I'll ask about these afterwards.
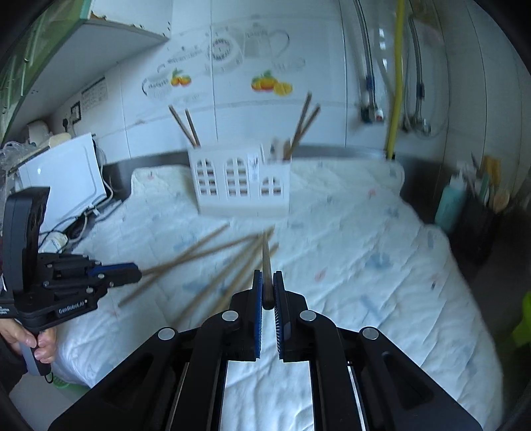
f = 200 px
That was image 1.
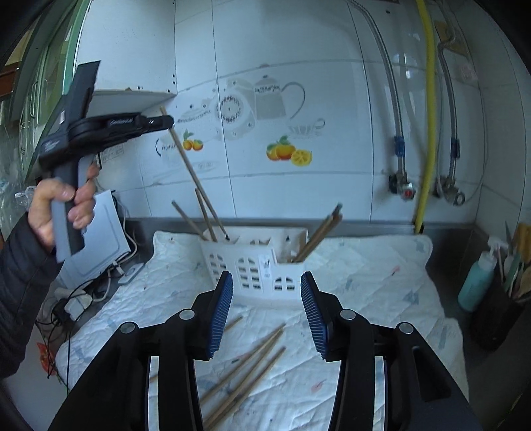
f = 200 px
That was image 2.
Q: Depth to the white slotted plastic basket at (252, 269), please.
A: 34.4 cm
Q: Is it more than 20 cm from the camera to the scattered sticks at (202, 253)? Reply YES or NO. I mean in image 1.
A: YES
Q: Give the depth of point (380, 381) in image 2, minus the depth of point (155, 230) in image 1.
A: -17.6 cm
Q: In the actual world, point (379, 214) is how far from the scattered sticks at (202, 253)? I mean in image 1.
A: 35.6 cm
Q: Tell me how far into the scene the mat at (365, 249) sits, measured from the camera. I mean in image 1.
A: 29.4 cm
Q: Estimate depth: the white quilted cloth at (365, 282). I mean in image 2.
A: 39.6 cm
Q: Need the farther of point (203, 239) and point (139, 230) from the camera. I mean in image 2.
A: point (139, 230)
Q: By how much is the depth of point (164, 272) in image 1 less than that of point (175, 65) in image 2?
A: 11.0 cm
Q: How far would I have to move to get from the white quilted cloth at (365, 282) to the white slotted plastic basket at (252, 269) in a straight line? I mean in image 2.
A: 25.1 cm
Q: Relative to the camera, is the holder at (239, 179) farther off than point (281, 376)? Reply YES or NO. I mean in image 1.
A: YES
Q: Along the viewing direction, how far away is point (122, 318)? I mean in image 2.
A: 34.6 cm
